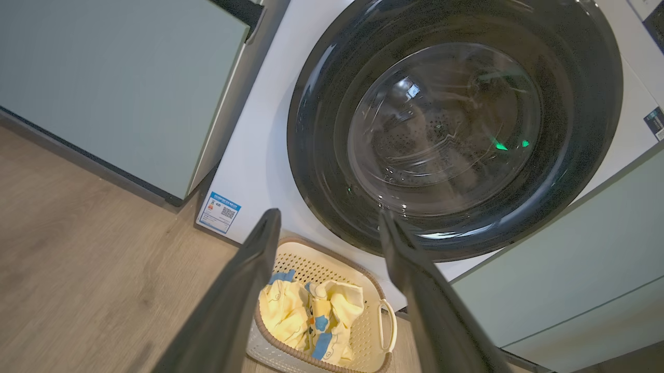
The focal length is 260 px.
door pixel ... x=456, y=124
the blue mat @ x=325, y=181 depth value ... blue mat not visible
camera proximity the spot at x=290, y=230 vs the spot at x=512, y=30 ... the spot at x=512, y=30
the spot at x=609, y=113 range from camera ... 33.1 cm
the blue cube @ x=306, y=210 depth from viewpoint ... not visible
